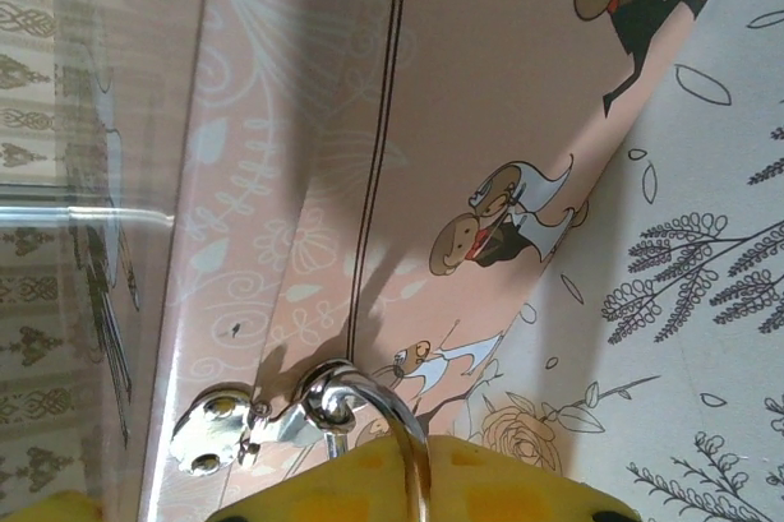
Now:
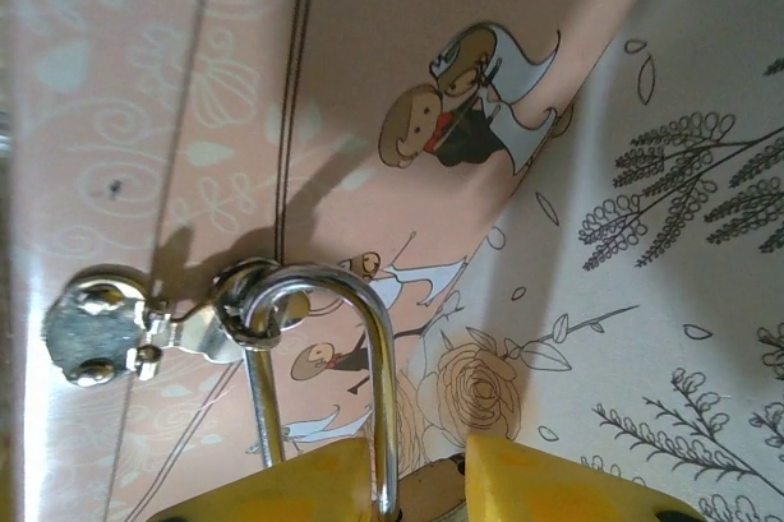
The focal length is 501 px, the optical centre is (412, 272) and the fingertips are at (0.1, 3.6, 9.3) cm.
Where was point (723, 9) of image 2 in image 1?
[708, 128]
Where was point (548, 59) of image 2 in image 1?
[564, 175]
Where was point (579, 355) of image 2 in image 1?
[610, 419]
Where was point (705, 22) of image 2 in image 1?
[694, 138]
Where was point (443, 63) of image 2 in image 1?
[479, 196]
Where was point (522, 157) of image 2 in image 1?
[547, 247]
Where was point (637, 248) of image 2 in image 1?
[654, 325]
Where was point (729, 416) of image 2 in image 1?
[748, 475]
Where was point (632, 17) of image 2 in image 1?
[633, 131]
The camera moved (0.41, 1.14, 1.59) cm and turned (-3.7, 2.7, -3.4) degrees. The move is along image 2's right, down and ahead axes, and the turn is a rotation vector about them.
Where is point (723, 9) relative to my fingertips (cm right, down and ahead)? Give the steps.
Match in image 1: (708, 128)
Lens distortion: small
Corrected for the turn = (708, 128) rotated by (3.7, -2.7, 3.4) degrees = (691, 114)
Parallax in y = 114 - 9 = 105 px
Pixels from centre = 114 - 272 = -158 px
Depth = (focal length · move down - pixels from centre · move ahead) / parallax = (501 · 1.14 - (-158) · 1.59) / 105 = (571.14 - (-251.22)) / 105 = 822.36 / 105 = 7.8 cm
Right of the camera = (x - centre x) · depth / focal length = (723 - 412) · 7.8 / 501 = 4.8 cm
Down from the camera = (y - centre y) · depth / focal length = (9 - 272) · 7.8 / 501 = -4.1 cm
From the fingertips = (right, down, depth) - fingertips = (4.8, -4.1, 7.8) - (0.1, 3.6, 9.3) = (4.7, -7.7, -1.5) cm
If I closed now, would that point be between the fingertips? no
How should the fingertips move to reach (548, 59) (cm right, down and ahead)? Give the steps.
Match in image 1: (564, 175)
Lens distortion: small
Corrected for the turn = (564, 175) rotated by (3.7, -2.7, 3.4) degrees = (547, 151)
Parallax in y = 151 - 59 = 92 px
Pixels from centre = 151 - 272 = -121 px
Depth = (focal length · move down - pixels from centre · move ahead) / parallax = (501 · 1.14 - (-121) · 1.59) / 92 = (571.14 - (-192.39)) / 92 = 763.53 / 92 = 8.3 cm
Right of the camera = (x - centre x) · depth / focal length = (548 - 412) · 8.3 / 501 = 2.3 cm
Down from the camera = (y - centre y) · depth / focal length = (59 - 272) · 8.3 / 501 = -3.5 cm
From the fingertips = (right, down, depth) - fingertips = (2.3, -3.5, 8.3) - (0.1, 3.6, 9.3) = (2.2, -7.1, -1.0) cm
If I closed now, would that point be between the fingertips? no
